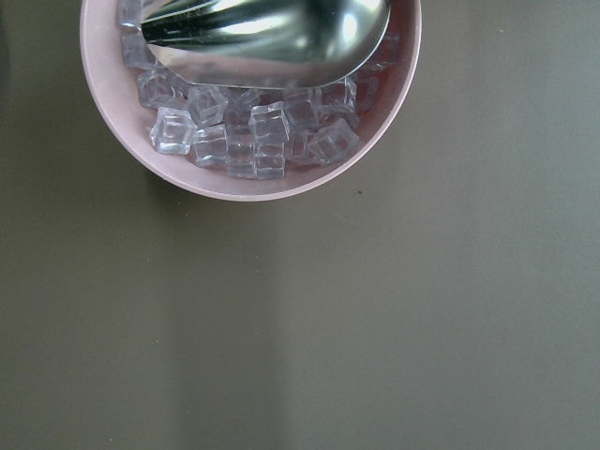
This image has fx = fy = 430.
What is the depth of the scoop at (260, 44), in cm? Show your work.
Real size: about 13.9 cm
Opposite edges: (148, 44), (378, 44)
Apparent size = 378 - 148 = 230 px
Distance = focal length * real size / apparent size = 430 * 13.9 / 230 = 26.0 cm
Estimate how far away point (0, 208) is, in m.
0.363
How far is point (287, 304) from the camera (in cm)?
35.2
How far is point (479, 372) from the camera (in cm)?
34.5
